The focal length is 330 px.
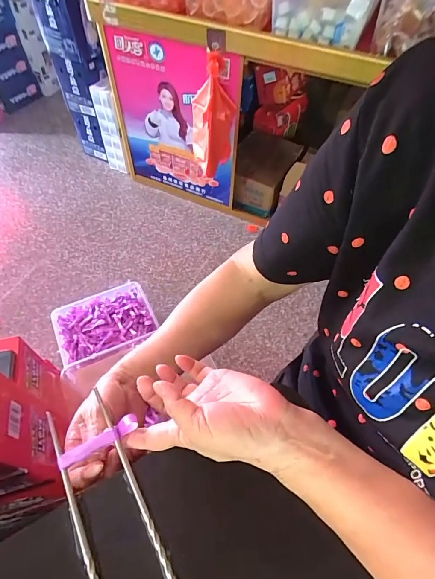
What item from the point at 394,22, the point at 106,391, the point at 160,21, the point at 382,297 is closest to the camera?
the point at 382,297

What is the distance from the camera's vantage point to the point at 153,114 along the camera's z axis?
4.780ft

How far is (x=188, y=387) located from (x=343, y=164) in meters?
0.24

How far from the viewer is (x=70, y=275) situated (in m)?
1.39

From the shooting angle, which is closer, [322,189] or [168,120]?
[322,189]

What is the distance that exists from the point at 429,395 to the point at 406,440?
0.156ft

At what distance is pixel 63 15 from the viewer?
1.40 meters

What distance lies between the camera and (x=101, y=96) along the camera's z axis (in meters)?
1.57

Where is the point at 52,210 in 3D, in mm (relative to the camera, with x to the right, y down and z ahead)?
(-829, -397, 1646)

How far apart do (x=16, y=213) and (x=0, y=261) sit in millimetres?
332

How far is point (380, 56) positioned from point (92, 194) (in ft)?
4.47

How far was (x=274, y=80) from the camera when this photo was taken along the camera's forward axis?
1.92 metres

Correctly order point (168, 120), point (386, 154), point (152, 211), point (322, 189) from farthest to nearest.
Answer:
point (152, 211) > point (168, 120) > point (322, 189) > point (386, 154)

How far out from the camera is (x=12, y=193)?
1.77 meters

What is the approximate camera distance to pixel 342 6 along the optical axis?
0.98 metres

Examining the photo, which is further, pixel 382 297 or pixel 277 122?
pixel 277 122

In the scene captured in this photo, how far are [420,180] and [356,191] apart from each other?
0.04 metres

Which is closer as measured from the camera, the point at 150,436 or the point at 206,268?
the point at 150,436

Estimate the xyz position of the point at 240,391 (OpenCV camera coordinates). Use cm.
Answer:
(2.0, 8.9, 28.1)

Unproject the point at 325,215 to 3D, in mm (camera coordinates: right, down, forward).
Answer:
(92, -63, 278)

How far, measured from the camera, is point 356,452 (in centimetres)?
25.5

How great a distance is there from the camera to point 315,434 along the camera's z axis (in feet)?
0.84

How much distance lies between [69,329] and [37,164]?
1.33m
